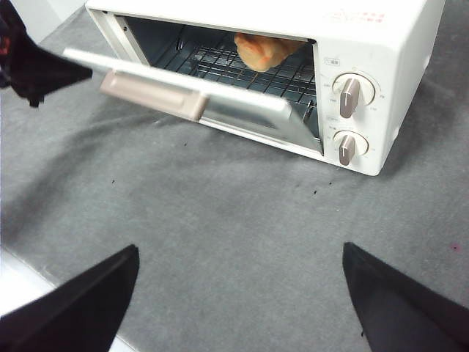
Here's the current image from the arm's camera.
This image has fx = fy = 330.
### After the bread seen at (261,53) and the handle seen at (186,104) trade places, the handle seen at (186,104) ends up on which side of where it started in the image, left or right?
right

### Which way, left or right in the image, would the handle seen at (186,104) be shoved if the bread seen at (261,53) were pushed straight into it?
left

